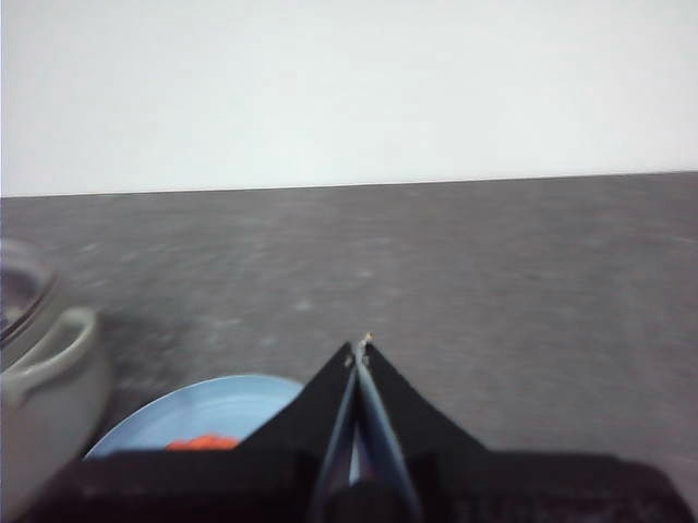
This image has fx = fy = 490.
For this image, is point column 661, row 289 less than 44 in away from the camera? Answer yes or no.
yes
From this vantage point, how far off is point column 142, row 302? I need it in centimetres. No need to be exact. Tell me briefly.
Relative to the camera, point column 142, row 302 sits at a depth of 56 cm.
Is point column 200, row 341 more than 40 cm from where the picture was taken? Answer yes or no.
yes
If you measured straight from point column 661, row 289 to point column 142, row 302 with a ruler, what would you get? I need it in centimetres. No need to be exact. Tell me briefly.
The real-world distance between point column 661, row 289 and point column 142, row 302 is approximately 56 cm.
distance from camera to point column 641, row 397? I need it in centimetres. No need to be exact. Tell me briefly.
The camera is separated from point column 641, row 397 by 39 cm.
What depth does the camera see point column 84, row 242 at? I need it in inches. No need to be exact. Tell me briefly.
From the lens, point column 84, row 242 is about 28 in away.
